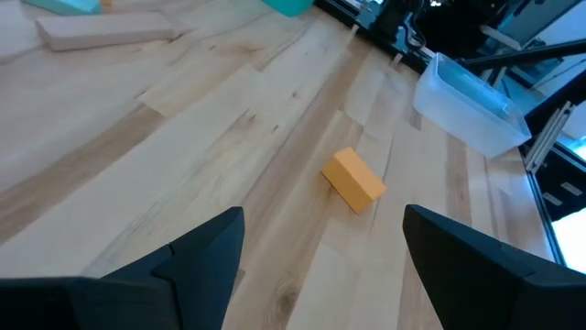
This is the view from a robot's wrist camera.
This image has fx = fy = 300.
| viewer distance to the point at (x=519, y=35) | 169.0 centimetres |
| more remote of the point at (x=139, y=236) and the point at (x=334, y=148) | the point at (x=334, y=148) |
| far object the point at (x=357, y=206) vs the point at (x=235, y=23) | the point at (x=235, y=23) |
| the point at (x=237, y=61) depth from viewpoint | 37.7 centimetres |
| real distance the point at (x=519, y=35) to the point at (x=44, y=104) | 220.2 centimetres |
